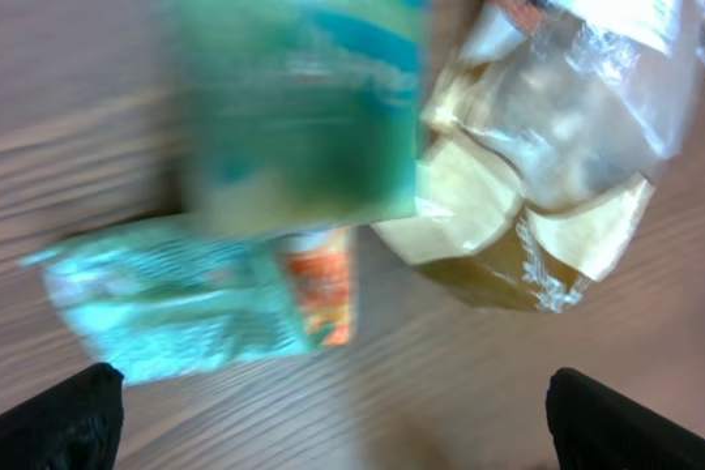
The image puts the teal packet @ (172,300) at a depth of 201 mm.
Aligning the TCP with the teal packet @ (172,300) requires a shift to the left.
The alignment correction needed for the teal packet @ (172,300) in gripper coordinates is 82 mm left and 42 mm down.
